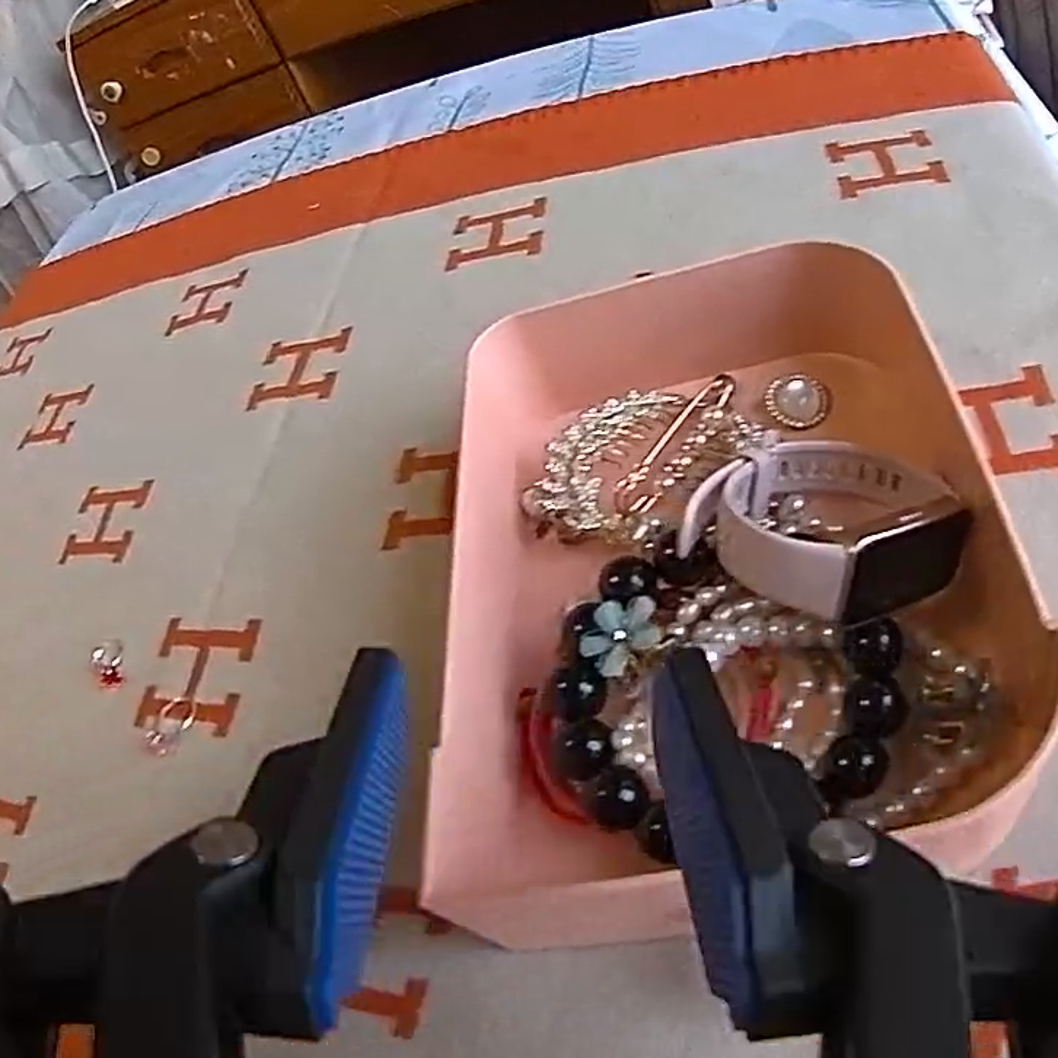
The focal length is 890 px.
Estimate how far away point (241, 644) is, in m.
0.287
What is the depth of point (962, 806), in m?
0.168
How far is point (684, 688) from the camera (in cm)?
10.9
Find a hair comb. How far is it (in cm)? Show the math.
Position in the image: (614, 443)
Opposite edges: (539, 531), (735, 383)
Span in pixels = √((735 − 539)² + (531 − 383)²) = 246 px
Physical span ≈ 7.7 cm
Distance from the camera = focal length × physical span / span in pixels = 890 × 7.7 / 246 = 27.9 cm
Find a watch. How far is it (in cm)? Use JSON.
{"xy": [832, 545], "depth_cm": 18.1}
